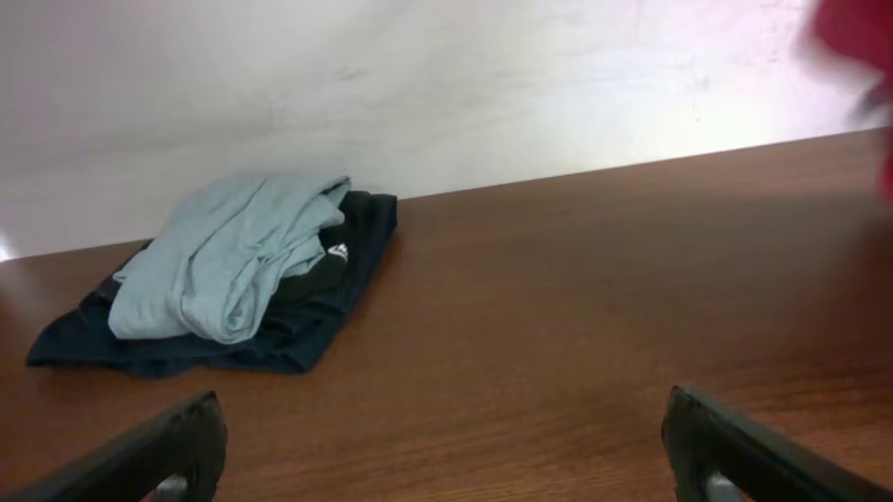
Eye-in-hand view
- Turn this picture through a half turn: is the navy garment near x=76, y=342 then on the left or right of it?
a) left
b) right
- b) right
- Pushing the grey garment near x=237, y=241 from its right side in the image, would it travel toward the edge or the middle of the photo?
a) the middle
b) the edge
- b) the edge
